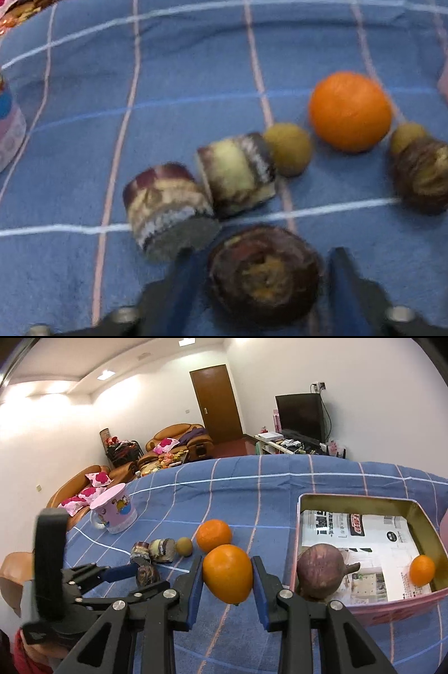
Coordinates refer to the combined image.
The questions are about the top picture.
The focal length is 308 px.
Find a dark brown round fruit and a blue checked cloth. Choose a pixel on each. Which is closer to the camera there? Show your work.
Dark brown round fruit: pixel (264, 282), depth ≈ 10.1 cm
Blue checked cloth: pixel (181, 76), depth ≈ 20.8 cm
Comparison: 10.1 < 20.8
Answer: dark brown round fruit
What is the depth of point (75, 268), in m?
0.12
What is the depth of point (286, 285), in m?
0.10
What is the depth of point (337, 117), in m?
0.15
